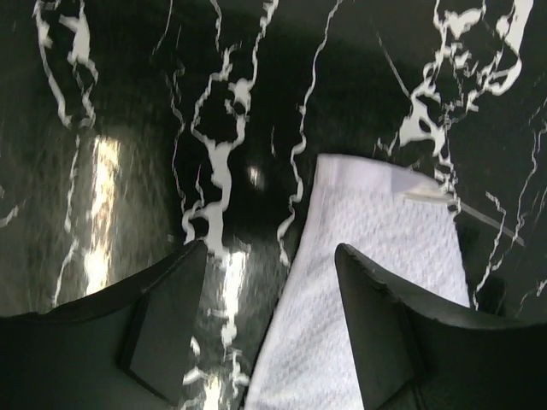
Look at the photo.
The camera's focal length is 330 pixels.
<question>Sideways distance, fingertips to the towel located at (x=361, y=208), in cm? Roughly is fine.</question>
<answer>right 5 centimeters</answer>
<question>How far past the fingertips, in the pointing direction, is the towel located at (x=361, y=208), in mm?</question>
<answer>31 millimeters</answer>
